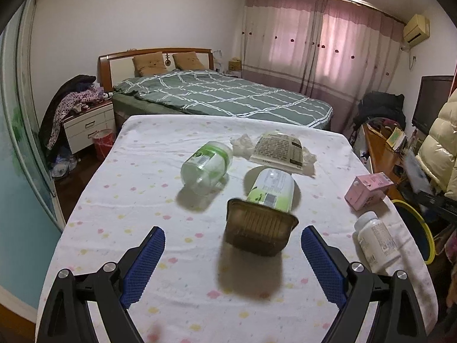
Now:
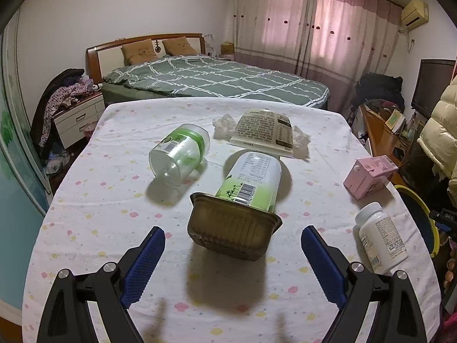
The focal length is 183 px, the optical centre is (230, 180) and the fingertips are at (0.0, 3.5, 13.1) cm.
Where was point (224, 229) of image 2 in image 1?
[256, 226]
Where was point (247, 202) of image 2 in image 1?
[272, 207]
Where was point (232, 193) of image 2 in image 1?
[259, 200]
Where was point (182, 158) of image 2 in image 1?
[211, 171]
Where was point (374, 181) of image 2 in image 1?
[370, 195]
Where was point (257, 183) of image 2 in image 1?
[278, 193]
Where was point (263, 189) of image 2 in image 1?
[282, 198]
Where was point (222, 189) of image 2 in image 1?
[251, 196]
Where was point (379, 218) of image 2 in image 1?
[374, 224]
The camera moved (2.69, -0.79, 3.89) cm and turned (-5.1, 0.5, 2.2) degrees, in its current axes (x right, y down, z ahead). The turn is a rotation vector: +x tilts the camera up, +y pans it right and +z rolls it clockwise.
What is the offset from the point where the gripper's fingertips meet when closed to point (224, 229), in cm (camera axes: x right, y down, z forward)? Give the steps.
Match in image 1: (256, 226)
Lens distortion: too large to triangulate
Depth by eye ≈ 11.7 cm
Right of the camera = (x - centre x) * depth / focal length = (224 - 230) * 11.7 / 183 = -0.4 cm
Down from the camera = (y - centre y) * depth / focal length = (229 - 180) * 11.7 / 183 = 3.1 cm
Offset = (right, down, depth) - fingertips = (-0.4, 3.1, 11.7) - (0.0, 3.5, 13.1) = (-0.4, -0.4, -1.4) cm
Would closing now pinch that exact spot? yes
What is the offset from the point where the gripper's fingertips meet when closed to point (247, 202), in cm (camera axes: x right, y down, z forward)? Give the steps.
Match in image 1: (272, 207)
Lens distortion: small
With the camera's turn undone = (272, 207) rotated by (5.1, -0.5, -2.2) degrees = (271, 189)
Disparity in x = 271 - 247 = 24 px
Pixels from centre = 271 - 230 = 41 px
Depth = (focal length * move right - pixels from centre * move ahead) / disparity = (183 * 2.69 - 41 * 3.89) / 24 = (492.27 - 159.49) / 24 = 332.78 / 24 = 13.9 cm
Right of the camera = (x - centre x) * depth / focal length = (247 - 230) * 13.9 / 183 = 1.3 cm
Down from the camera = (y - centre y) * depth / focal length = (202 - 180) * 13.9 / 183 = 1.7 cm
Offset = (right, down, depth) - fingertips = (1.3, 1.7, 13.9) - (0.0, 3.5, 13.1) = (1.3, -1.8, 0.8) cm
Would closing now pinch that exact spot? maybe
